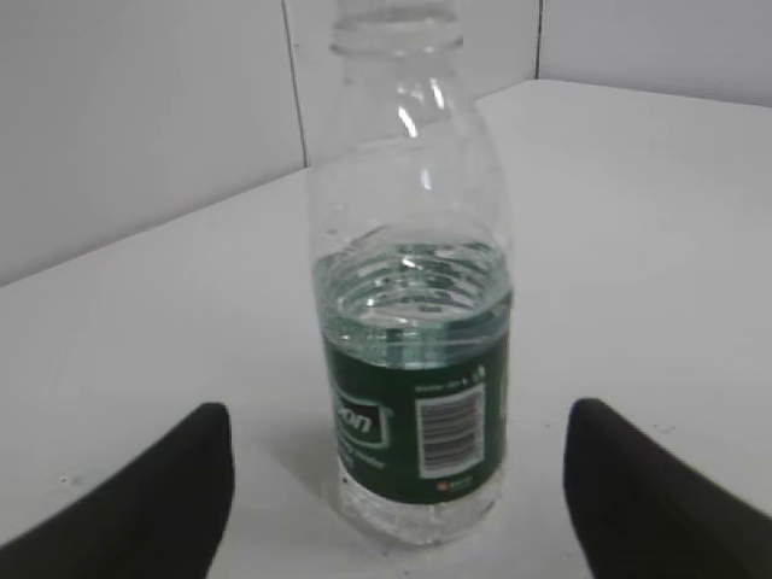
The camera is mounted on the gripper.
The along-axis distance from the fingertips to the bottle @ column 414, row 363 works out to 1.5 inches.
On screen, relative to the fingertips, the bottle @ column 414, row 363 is higher.
